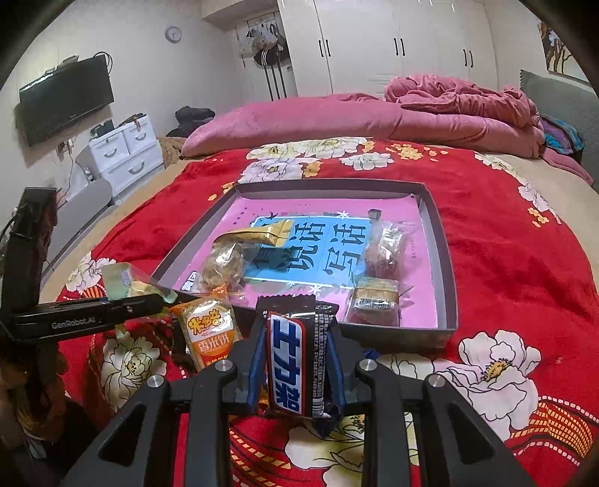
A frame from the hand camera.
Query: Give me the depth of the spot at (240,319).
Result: In camera coordinates, the spot at (240,319) has a depth of 18.6 cm.
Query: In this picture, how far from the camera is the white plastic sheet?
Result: I don't see a white plastic sheet.
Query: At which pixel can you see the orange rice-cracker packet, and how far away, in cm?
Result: (212,330), 15.3 cm
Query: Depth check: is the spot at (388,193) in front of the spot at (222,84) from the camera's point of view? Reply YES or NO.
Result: YES
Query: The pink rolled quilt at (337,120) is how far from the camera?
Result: The z-distance from the camera to the pink rolled quilt at (337,120) is 55.8 cm.
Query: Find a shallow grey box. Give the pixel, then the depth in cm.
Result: (446,262), 17.8 cm
